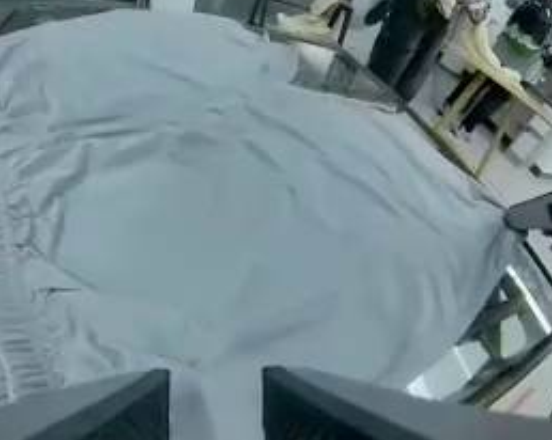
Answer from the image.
Q: How far away from the viewer does the surface at <274, 302> sit (mm)?
A: 181mm from the camera.
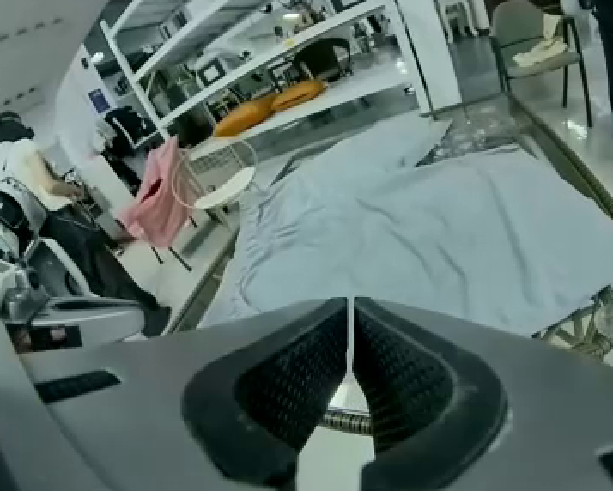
Q: How far away from the viewer does the pants at <435, 222> sit (mm)?
A: 304mm from the camera.
